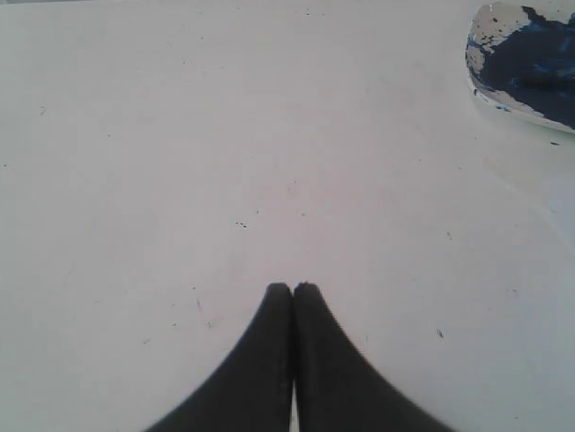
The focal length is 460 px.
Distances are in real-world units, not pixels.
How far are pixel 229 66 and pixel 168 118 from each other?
0.349ft

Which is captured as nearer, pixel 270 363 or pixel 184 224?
pixel 270 363

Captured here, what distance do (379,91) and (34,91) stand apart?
0.345 m

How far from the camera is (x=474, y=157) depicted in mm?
374

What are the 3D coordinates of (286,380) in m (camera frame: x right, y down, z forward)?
(0.000, 0.027, 0.078)

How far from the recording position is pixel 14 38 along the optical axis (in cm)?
55.0

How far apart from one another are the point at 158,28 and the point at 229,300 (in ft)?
1.351

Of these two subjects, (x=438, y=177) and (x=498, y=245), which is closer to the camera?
(x=498, y=245)

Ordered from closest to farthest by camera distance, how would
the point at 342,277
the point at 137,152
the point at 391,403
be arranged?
the point at 391,403 < the point at 342,277 < the point at 137,152

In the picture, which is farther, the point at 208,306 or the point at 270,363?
the point at 208,306

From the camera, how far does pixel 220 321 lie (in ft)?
0.882

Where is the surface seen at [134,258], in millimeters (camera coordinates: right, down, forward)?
(-100, 28, 305)

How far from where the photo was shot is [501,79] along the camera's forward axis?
438 millimetres

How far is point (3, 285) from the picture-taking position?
0.956 feet

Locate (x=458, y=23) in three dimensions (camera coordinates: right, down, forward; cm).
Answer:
(20.2, -22.7, 54.1)

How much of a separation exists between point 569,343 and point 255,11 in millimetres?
504

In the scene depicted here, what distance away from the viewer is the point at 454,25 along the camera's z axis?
0.538m

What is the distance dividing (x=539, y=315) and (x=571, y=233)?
0.257 feet

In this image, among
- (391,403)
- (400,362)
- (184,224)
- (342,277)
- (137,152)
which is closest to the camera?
(391,403)

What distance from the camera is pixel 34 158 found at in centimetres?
38.7

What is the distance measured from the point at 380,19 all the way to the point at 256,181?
0.320 meters

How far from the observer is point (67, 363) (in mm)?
253

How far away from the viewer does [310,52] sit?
503 mm
